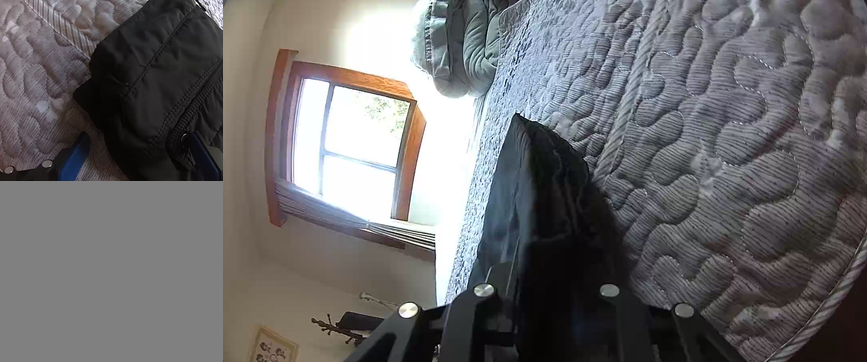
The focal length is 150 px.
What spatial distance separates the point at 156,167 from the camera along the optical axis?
10.1cm

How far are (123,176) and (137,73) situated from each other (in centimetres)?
9.5

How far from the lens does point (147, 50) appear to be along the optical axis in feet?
0.323

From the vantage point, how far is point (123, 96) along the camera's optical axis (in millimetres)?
90

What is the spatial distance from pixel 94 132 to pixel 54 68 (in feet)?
0.218

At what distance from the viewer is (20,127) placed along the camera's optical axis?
0.353 ft

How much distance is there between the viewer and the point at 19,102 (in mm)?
111

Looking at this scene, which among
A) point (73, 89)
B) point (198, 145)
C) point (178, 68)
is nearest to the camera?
point (198, 145)

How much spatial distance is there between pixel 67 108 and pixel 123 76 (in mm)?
61

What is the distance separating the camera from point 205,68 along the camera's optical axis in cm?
11.2

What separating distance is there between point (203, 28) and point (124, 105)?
0.107m

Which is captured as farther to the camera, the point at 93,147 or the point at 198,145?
the point at 93,147

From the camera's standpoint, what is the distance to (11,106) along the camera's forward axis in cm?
10.7

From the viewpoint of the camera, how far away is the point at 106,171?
11.9 cm

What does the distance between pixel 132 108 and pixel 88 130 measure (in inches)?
2.07

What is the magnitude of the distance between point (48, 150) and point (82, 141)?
0.036 m

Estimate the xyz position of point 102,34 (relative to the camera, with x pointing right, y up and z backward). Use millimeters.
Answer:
(-11, 55, -142)

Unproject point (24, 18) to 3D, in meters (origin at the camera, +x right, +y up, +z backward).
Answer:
(-0.095, 0.073, -0.123)

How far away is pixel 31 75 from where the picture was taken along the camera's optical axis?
0.119m

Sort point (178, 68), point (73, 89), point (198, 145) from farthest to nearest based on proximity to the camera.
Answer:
point (73, 89), point (178, 68), point (198, 145)

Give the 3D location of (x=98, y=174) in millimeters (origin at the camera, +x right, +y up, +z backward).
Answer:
(-14, -73, -116)

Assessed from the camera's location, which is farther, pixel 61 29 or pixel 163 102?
pixel 61 29

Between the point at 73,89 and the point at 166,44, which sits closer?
the point at 166,44
